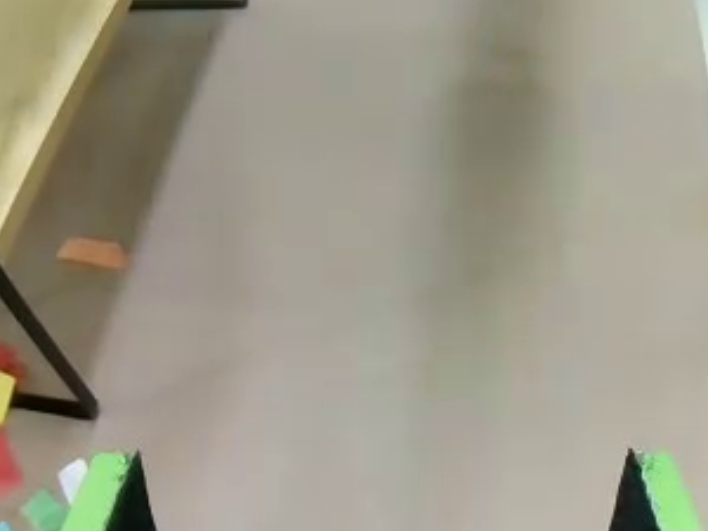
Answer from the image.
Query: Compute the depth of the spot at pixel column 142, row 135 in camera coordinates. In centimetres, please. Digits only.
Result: 65.1
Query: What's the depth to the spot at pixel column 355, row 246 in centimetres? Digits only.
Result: 57.0
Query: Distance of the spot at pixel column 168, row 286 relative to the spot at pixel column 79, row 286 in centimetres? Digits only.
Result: 6.6
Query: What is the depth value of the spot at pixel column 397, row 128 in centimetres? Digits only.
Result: 62.7
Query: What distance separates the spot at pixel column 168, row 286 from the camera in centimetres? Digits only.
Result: 56.4
